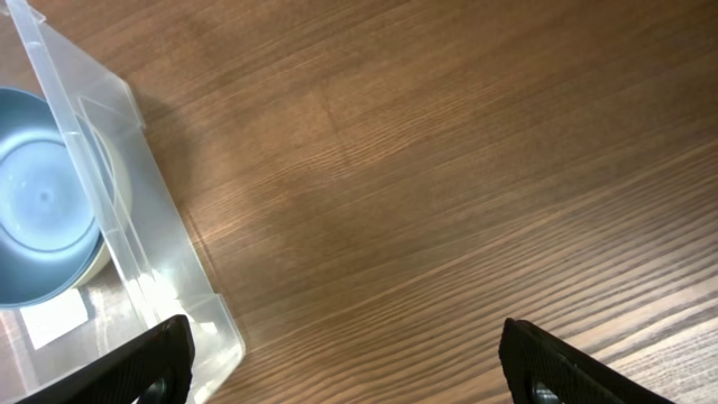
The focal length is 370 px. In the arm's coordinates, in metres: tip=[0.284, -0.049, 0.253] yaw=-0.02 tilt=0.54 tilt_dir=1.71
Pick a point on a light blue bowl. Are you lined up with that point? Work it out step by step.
Light blue bowl: at (51, 239)
Going straight down, the gripper lands at: (381, 265)
Error right in the picture ≈ -0.342 m
Error up in the picture ≈ 0.021 m
Picture right, in the arm's axes = (cos(yaw), sin(yaw)) = (cos(-0.02), sin(-0.02)) = (1.000, -0.020)
Picture up, in the arm's axes = (-sin(yaw), cos(yaw)) = (0.020, 1.000)
Move = error right · picture right + error up · picture up = -0.342 · (1.000, -0.020) + 0.021 · (0.020, 1.000) = (-0.342, 0.028) m
New position = tip + move = (0.284, -0.049) + (-0.342, 0.028) = (-0.058, -0.021) m
Distance to move = √((-0.342)² + 0.028²) = 0.343 m
Lined up (within 0.02 m)? 0.343 ≥ 0.02, so no
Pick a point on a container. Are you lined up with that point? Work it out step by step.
Container: at (58, 332)
Going straight down, the gripper lands at: (381, 265)
Error right in the picture ≈ -0.346 m
Error up in the picture ≈ -0.078 m
Picture right, in the arm's axes = (cos(yaw), sin(yaw)) = (cos(-0.02), sin(-0.02)) = (1.000, -0.020)
Picture up, in the arm's axes = (-sin(yaw), cos(yaw)) = (0.020, 1.000)
Move = error right · picture right + error up · picture up = -0.346 · (1.000, -0.020) + (-0.078) · (0.020, 1.000) = (-0.348, -0.071) m
New position = tip + move = (0.284, -0.049) + (-0.348, -0.071) = (-0.064, -0.120) m
Distance to move = √((-0.348)² + (-0.071)²) = 0.355 m
Lined up (within 0.02 m)? 0.355 ≥ 0.02, so no
